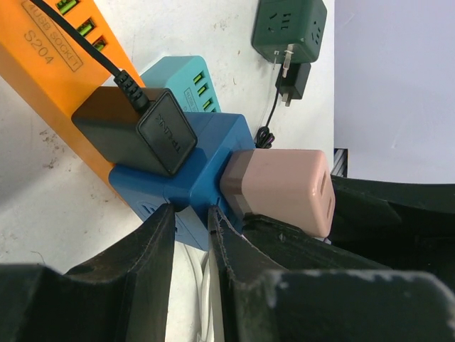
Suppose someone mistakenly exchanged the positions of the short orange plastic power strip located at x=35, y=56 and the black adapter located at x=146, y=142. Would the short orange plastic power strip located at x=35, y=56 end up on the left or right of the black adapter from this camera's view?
right
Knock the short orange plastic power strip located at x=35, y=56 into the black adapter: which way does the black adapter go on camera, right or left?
right
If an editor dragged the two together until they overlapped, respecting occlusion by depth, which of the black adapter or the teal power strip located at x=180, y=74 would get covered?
the teal power strip
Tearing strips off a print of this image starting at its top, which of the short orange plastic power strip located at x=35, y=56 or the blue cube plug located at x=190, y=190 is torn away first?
the short orange plastic power strip
